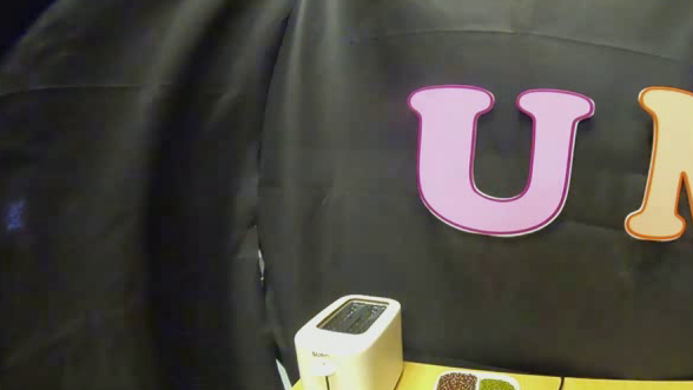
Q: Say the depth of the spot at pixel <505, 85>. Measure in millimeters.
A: 583 millimeters
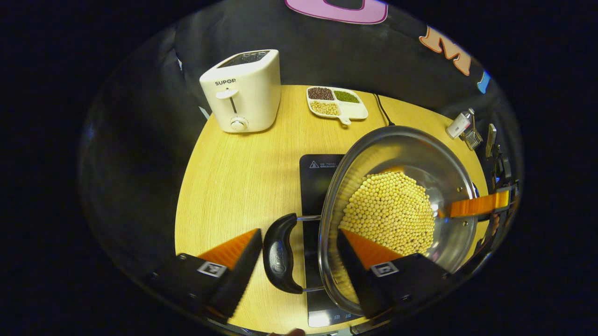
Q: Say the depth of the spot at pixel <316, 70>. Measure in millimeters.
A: 356 millimeters
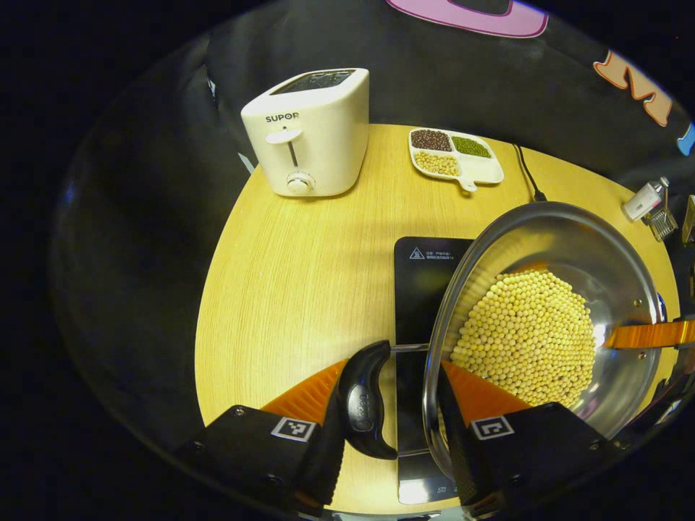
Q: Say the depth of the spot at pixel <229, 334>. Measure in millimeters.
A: 223 millimeters
